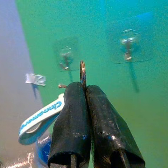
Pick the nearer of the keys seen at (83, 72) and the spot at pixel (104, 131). the spot at pixel (104, 131)
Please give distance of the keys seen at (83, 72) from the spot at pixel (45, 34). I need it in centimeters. around 17.6 centimeters
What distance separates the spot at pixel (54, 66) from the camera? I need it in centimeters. around 26.0 centimeters
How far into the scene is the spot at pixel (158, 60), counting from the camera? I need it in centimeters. around 18.5 centimeters
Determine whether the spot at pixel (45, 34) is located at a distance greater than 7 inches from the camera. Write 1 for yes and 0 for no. 1
